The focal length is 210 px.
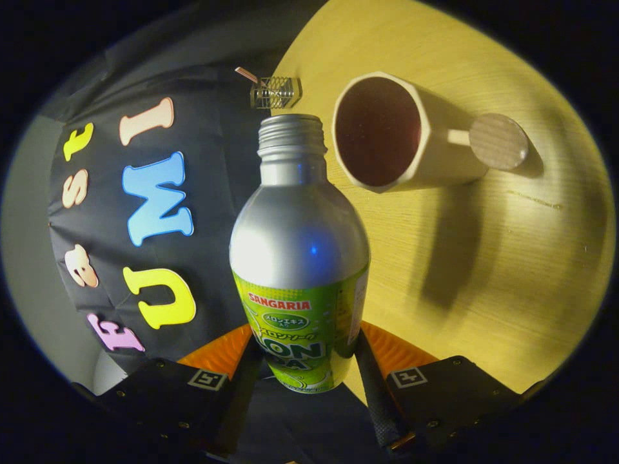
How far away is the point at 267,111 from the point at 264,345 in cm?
83.1

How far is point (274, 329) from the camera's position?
0.09m

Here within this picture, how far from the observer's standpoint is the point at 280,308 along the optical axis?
80 mm

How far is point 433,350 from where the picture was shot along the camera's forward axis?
19.0 cm

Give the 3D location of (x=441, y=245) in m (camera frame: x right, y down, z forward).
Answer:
(0.133, 0.014, 0.184)

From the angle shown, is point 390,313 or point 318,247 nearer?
point 318,247

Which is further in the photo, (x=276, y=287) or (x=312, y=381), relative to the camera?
(x=312, y=381)

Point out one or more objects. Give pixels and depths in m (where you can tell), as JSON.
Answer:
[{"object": "wooden table", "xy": [502, 270]}, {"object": "silver bottle", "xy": [300, 244], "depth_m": 0.074}, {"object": "beige faceted cup", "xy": [438, 161]}, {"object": "round wooden disc", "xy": [498, 140]}]

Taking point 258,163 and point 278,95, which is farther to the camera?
point 258,163

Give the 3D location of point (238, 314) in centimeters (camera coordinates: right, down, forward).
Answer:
(-27.4, 36.5, 72.8)

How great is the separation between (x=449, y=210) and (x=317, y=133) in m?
0.15

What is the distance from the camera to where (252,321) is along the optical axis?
9.5 cm

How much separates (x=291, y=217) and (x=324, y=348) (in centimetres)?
7.7

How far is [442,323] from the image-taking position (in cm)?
18.5

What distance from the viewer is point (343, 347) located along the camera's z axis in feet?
0.33

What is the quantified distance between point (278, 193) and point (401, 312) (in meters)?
0.26

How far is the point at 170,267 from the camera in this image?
2.099 ft

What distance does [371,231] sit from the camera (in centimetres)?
29.0
